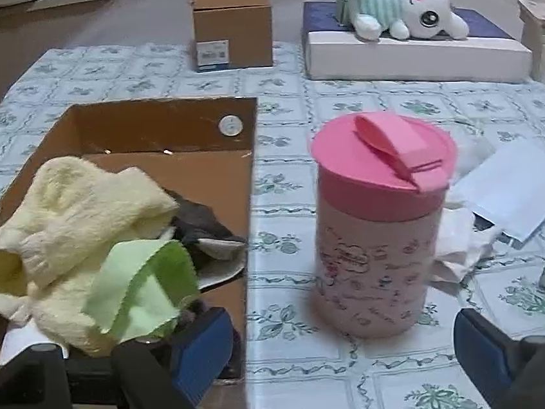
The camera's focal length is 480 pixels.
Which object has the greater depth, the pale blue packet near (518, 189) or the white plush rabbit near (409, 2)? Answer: Looks like the white plush rabbit.
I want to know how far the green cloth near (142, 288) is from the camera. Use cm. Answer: Roughly 26.6cm.
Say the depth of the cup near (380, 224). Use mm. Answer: Estimated at 282mm.
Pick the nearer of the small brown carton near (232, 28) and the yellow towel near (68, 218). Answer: The yellow towel.
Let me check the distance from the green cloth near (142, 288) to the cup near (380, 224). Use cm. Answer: 14.8cm or so.
